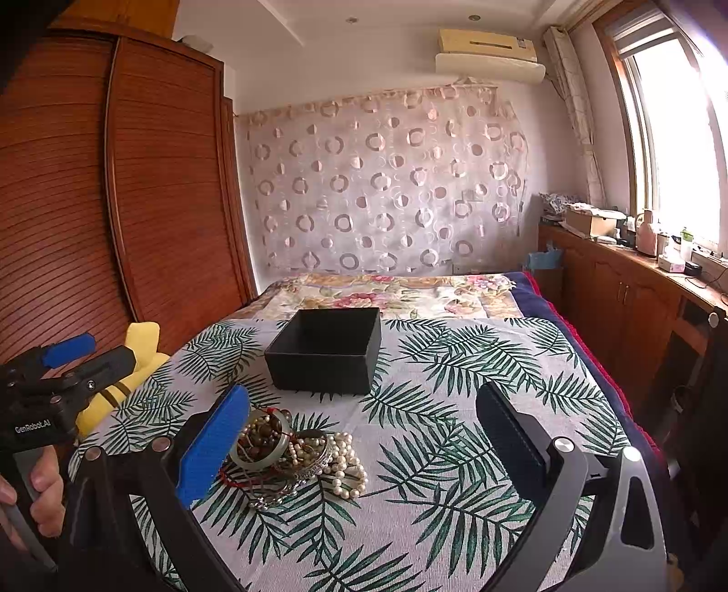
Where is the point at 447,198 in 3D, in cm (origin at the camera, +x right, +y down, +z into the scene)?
(64.3, -82.7, 195.0)

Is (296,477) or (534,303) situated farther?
(534,303)

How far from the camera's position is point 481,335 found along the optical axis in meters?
0.405

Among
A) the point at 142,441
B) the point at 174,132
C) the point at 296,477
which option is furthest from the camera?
the point at 174,132

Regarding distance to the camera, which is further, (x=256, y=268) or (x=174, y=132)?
(x=256, y=268)

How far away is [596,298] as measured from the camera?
1171 mm

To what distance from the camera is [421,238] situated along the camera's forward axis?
211.2 centimetres

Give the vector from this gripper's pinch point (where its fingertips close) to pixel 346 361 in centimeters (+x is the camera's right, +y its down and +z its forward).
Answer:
(-1.9, 2.3, 17.4)

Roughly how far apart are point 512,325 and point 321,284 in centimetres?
121.0

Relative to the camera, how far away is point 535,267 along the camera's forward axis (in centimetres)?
158.8

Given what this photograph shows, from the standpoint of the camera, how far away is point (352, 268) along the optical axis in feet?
7.532

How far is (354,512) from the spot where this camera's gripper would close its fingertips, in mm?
140

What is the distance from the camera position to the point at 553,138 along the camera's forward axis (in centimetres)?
154.1

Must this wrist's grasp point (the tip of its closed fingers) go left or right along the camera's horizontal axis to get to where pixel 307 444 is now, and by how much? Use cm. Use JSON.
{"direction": "left", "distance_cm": 5.3}

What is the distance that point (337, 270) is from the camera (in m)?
2.323

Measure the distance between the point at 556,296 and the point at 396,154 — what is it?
1.545 metres

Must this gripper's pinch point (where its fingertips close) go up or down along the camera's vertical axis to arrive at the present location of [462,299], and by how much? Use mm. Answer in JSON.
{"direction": "up", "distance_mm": 70}

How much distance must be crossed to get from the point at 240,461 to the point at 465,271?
2.182m

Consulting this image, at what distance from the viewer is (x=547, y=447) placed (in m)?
0.061

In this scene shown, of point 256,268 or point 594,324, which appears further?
point 256,268

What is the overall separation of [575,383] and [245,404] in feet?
1.177

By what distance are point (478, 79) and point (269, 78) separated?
173.3 centimetres

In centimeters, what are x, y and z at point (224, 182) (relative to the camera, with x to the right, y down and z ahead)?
(-71.3, -64.4, 121.7)

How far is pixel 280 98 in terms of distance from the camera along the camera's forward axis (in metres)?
1.791

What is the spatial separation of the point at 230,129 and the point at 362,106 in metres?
1.069

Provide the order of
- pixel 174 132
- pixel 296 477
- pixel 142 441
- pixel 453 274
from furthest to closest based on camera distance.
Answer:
pixel 453 274, pixel 174 132, pixel 142 441, pixel 296 477

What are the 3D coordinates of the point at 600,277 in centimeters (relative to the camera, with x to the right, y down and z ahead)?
(131.1, -16.7, 112.6)
